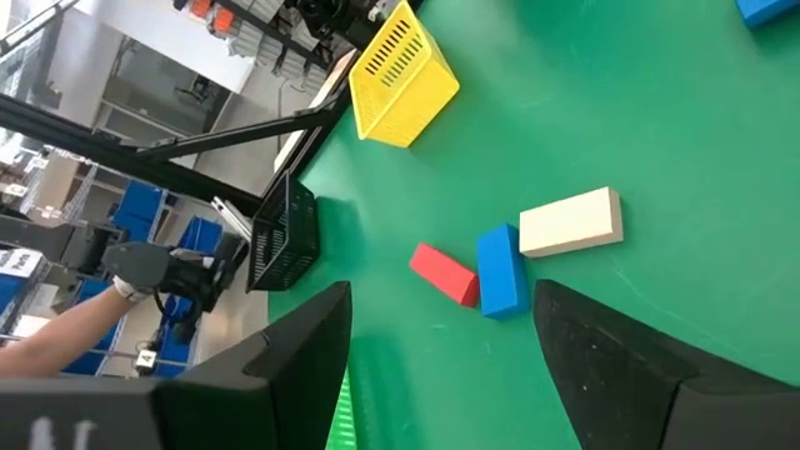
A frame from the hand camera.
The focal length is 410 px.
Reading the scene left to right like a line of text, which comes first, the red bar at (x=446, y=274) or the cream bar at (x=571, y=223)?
the red bar
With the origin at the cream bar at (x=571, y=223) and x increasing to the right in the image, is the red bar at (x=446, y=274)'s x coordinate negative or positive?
negative
